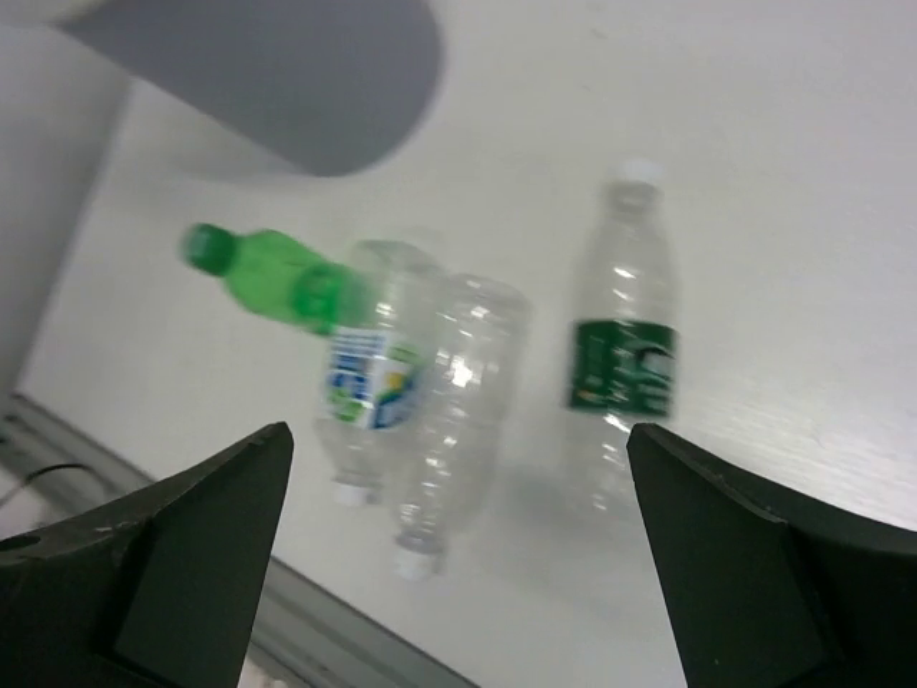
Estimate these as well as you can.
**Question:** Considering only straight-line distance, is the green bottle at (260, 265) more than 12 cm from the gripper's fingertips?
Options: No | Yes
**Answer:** Yes

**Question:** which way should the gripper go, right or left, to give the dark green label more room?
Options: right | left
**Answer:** left

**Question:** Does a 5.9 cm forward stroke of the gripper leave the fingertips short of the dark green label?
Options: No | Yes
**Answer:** Yes

